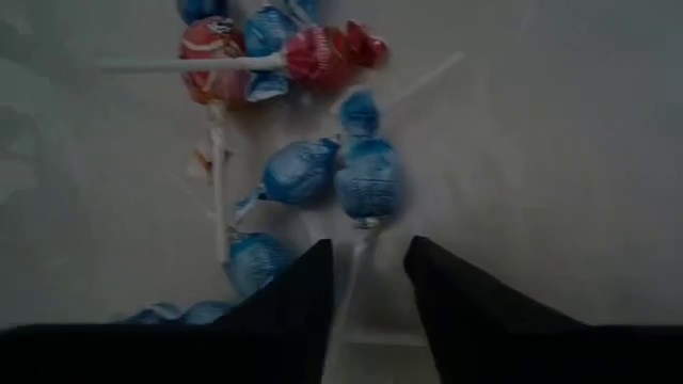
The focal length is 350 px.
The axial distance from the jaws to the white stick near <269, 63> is 25 mm.
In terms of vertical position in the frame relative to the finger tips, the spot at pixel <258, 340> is further down.
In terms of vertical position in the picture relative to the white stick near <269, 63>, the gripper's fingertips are further down.
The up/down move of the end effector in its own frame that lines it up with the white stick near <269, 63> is 56 mm up.
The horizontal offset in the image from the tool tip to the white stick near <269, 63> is 35 mm to the left.
